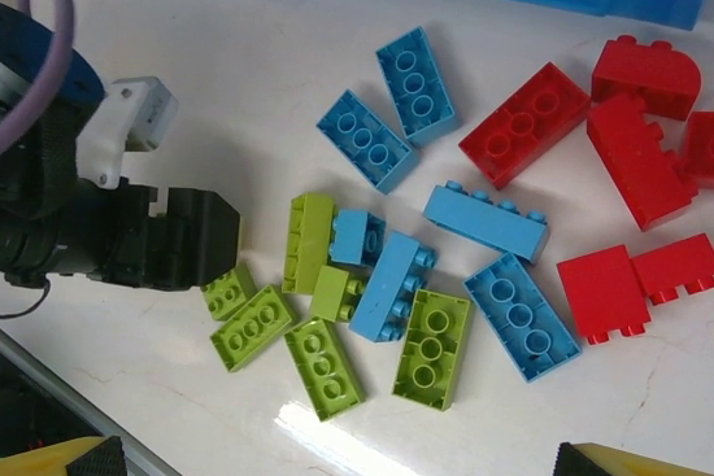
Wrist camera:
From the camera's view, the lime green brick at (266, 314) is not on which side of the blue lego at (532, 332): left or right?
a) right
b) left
a) right
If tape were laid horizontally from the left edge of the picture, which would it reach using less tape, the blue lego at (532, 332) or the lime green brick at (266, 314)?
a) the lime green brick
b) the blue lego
a) the lime green brick
